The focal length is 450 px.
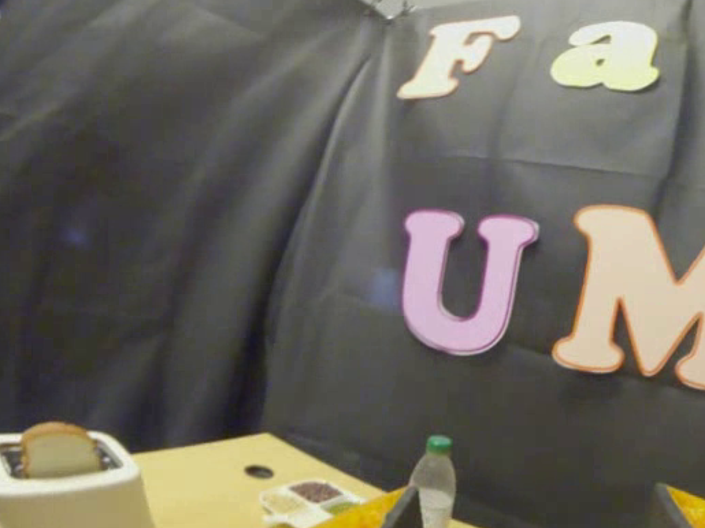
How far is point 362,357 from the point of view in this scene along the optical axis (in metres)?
0.948

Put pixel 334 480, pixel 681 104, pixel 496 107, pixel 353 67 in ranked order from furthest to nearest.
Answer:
pixel 353 67 → pixel 496 107 → pixel 334 480 → pixel 681 104

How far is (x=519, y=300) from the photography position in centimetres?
72.2

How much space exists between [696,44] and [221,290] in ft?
3.949

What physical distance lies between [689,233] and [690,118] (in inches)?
9.97

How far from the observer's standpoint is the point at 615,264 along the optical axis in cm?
61.3

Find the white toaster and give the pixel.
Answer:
[71,523]

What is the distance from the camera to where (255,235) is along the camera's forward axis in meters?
1.120

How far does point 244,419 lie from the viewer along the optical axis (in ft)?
3.634

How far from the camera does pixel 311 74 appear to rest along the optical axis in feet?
3.912

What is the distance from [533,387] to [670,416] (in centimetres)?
23.6

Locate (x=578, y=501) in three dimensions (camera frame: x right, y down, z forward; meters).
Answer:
(0.340, 0.455, 0.574)

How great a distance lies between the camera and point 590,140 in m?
0.691

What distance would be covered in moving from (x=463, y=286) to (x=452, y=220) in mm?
151

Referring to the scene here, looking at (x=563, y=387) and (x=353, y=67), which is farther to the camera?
(x=353, y=67)

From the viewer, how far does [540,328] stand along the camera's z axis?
26.97 inches

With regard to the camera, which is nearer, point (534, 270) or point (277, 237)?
point (534, 270)

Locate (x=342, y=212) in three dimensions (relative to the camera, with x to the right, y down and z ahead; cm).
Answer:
(-2.9, -14.1, 110.4)
